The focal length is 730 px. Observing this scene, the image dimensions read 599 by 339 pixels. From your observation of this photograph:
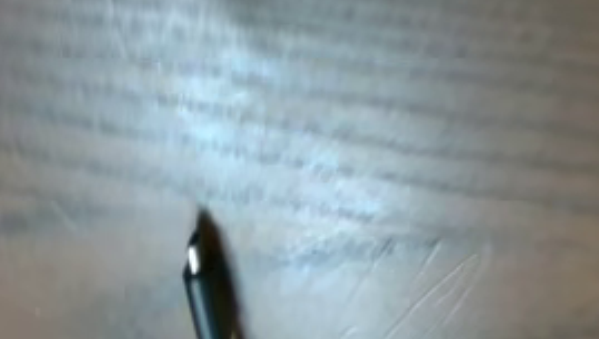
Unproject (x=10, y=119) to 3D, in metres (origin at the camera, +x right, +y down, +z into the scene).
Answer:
(-0.058, -0.010, 0.157)

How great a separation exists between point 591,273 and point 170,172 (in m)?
0.10

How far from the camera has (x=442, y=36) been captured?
0.450 ft

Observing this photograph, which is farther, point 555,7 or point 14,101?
point 14,101

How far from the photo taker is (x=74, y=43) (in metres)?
0.15

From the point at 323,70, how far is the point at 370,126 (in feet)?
0.05

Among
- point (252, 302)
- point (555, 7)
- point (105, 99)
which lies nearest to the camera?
point (555, 7)

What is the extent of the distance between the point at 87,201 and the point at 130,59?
3.8cm

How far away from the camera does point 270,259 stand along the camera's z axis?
0.17 metres

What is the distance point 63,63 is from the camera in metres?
0.15

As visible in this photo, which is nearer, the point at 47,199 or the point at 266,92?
the point at 266,92

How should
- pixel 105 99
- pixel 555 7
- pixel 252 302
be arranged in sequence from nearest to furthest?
pixel 555 7
pixel 105 99
pixel 252 302

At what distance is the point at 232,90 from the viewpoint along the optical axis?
148mm

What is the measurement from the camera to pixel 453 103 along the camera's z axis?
145 mm

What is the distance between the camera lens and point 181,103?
0.15 m

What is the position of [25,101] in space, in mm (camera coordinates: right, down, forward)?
(-54, -14, 154)

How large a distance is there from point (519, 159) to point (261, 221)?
0.06 m

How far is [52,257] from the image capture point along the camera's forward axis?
0.18 metres

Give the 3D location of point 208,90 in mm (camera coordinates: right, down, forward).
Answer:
(-18, -16, 149)

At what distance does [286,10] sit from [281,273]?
0.07 meters

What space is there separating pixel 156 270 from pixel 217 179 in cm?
3.2

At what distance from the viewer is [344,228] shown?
166 mm

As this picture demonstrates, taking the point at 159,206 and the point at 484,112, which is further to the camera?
the point at 159,206
